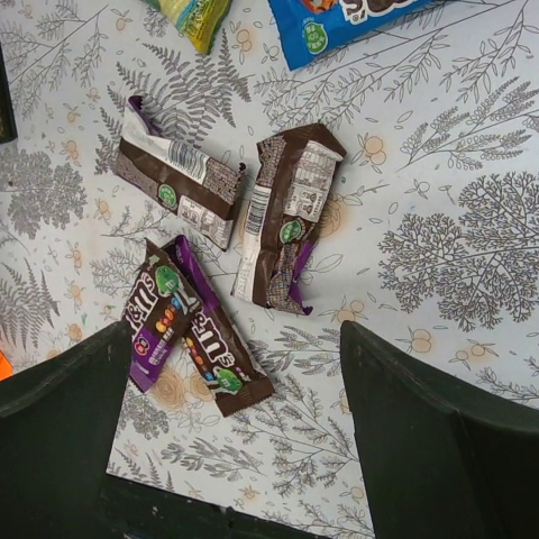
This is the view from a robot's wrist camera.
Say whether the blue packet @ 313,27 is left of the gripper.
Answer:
no
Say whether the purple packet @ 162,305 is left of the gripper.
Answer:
yes
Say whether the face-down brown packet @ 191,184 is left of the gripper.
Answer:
yes
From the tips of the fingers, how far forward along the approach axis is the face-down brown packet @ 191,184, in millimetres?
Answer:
That'd be 158 mm.
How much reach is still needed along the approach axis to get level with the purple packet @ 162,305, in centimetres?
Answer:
About 11.2 cm.
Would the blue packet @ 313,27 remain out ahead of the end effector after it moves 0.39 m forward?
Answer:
no
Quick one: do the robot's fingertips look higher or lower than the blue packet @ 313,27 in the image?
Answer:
The robot's fingertips are lower in the image.
